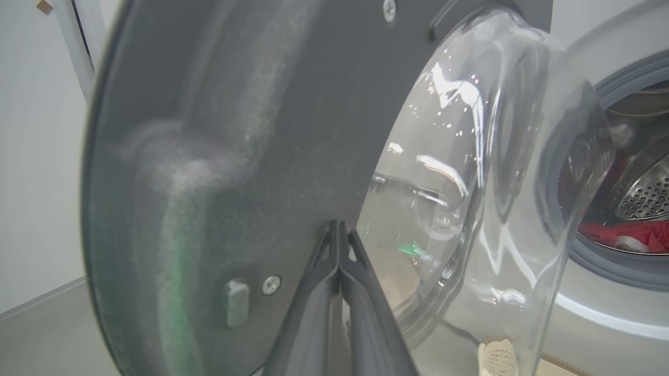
From the viewpoint of this photo, the surface at (x=574, y=312) is 40.3 cm away.
In the real scene, the surface at (x=574, y=312) and the surface at (x=601, y=351) are separated by 8.4 cm, point to point.
From the camera's viewpoint, the farther of the surface at (x=567, y=360) and the surface at (x=581, y=43) is the surface at (x=567, y=360).
The depth of the surface at (x=600, y=15) is 27.0 cm.
